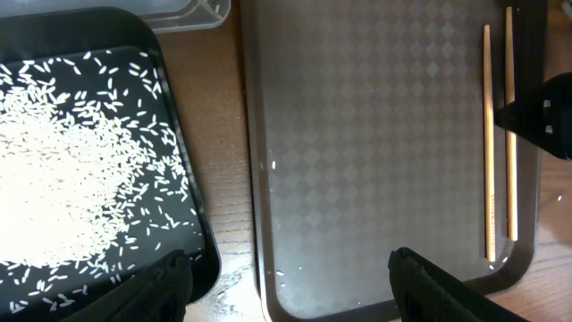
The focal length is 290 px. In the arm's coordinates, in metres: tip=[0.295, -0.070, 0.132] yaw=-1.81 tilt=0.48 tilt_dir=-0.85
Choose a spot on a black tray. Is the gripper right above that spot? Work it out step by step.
Black tray: at (364, 67)
Going straight down, the gripper lands at: (235, 191)
Gap right in the picture ≈ 0.110 m
Gap up in the picture ≈ 0.104 m
Picture right, in the arm's axes = (cos(yaw), sin(yaw)) = (cos(-1.81), sin(-1.81)) = (-0.237, -0.972)
Picture up, in the arm's axes = (-sin(yaw), cos(yaw)) = (0.972, -0.237)
Move = gap right * picture right + gap up * picture up = 0.110 * (-0.237, -0.972) + 0.104 * (0.972, -0.237) = (0.075, -0.132) m
New position = tip + move = (0.295, -0.070) + (0.075, -0.132) = (0.370, -0.202) m
Length of the move = sqrt(0.075^2 + (-0.132)^2) = 0.152 m
Lined up (within 0.02 m)? 0.152 >= 0.02, so no
